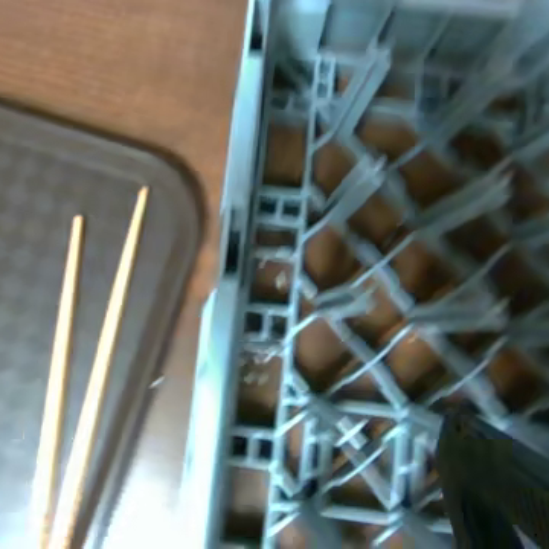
How far past the fingertips, in the pointing direction, is the wooden chopstick at (72,485)? No need to be exact.
Answer:
127 mm
hmm, the wooden chopstick at (72,485)... left of my hand or right?
Answer:
Left
on the wrist cam picture how far up or down is the wooden chopstick at (72,485) from where the fingers aim
No need to be exact.
Answer:
150 mm down
